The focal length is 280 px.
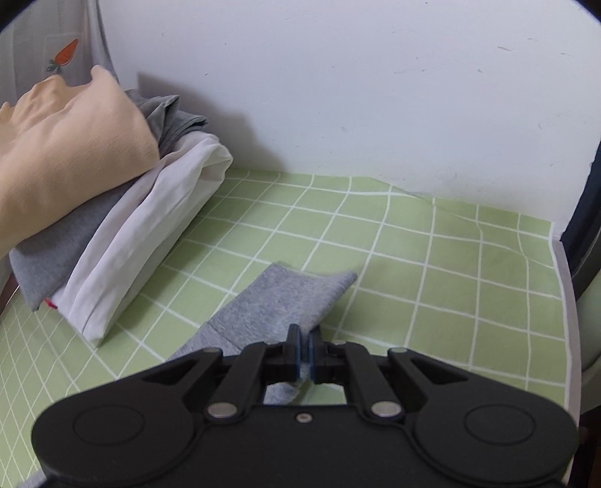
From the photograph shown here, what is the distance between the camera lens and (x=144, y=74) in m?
0.28

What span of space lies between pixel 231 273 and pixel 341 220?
0.11 m

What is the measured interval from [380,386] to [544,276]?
0.23 meters

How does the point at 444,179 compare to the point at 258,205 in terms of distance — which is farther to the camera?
the point at 258,205

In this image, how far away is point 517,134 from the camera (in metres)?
0.19

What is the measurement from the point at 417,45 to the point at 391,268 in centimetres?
19.6

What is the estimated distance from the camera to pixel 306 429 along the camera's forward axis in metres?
0.05

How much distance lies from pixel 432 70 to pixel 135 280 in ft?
1.00

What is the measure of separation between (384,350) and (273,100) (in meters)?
0.26

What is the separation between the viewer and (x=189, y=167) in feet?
0.68

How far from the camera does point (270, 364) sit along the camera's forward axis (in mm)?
88

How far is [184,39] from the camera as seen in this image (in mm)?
229

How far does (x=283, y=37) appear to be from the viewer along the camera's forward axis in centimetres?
20.7

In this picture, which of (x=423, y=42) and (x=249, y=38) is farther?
(x=249, y=38)

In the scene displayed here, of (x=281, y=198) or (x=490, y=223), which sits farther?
(x=281, y=198)

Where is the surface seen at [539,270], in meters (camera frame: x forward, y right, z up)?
(0.190, 0.214, -0.011)

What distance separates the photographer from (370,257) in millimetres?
231

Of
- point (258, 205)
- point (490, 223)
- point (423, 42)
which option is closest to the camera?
point (423, 42)

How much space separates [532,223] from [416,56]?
208mm

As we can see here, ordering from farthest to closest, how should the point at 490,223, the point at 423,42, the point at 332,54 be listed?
the point at 490,223 → the point at 332,54 → the point at 423,42

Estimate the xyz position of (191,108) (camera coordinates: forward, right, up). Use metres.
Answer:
(0.301, -0.147, 0.191)

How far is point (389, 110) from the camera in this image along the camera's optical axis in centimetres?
23.0

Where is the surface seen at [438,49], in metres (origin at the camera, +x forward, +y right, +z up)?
(0.168, 0.112, 0.176)
